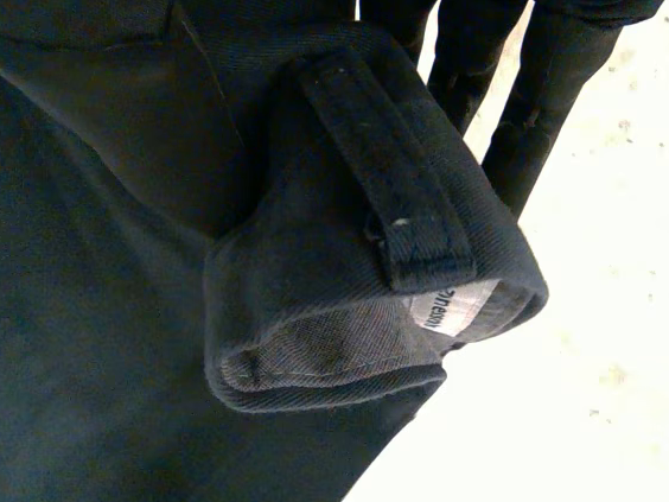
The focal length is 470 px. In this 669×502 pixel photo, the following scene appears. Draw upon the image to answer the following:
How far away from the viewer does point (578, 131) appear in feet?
1.936

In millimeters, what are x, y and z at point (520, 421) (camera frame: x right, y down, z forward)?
(251, 231, 628)

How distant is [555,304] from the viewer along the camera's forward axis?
0.606m

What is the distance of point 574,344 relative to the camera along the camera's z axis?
59.7 centimetres

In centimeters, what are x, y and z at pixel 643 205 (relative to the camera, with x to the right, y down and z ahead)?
(37.0, -5.4, 56.0)

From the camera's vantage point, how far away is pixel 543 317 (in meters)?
0.613

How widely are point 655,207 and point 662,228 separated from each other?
0.087 feet

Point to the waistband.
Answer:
[369, 273]

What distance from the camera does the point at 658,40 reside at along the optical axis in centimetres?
55.2

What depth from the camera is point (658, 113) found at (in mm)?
551

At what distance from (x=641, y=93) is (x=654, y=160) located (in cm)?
8.3

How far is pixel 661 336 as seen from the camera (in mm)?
555

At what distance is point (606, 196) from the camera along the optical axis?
577mm

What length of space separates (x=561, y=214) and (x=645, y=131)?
5.19 inches
